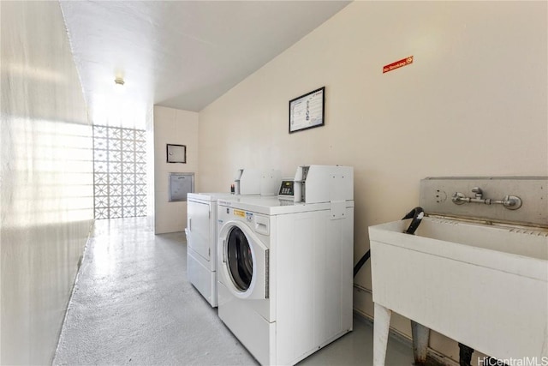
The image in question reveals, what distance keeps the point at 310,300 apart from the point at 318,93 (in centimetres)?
185

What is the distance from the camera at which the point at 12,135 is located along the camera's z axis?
937 millimetres

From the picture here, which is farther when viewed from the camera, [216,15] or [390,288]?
[216,15]

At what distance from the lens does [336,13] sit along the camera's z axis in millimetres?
2137

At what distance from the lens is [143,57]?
2.87 metres

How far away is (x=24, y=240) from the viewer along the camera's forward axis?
1052mm

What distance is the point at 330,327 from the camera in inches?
65.4

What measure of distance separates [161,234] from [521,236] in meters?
5.29

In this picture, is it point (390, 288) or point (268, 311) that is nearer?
point (390, 288)

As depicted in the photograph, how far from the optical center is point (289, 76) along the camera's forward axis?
270cm

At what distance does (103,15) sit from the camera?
83.5 inches

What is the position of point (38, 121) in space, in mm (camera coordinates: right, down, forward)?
(-1368, -359, 1353)

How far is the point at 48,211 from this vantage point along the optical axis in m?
1.53

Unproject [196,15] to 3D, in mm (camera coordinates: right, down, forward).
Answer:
(-712, -1542, 2135)

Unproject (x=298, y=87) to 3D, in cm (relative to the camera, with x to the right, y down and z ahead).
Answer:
(27, -105, 257)

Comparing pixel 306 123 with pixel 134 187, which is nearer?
pixel 306 123

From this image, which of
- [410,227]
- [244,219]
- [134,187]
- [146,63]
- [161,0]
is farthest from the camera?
[134,187]

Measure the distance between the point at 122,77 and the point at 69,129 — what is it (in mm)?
1428

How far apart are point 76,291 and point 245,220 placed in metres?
2.22

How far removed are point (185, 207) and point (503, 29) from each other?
5.34m

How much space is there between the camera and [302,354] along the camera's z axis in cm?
151

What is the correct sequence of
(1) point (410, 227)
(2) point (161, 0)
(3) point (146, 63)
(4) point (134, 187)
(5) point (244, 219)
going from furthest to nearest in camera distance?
(4) point (134, 187)
(3) point (146, 63)
(2) point (161, 0)
(5) point (244, 219)
(1) point (410, 227)

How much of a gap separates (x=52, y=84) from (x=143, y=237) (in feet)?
11.8
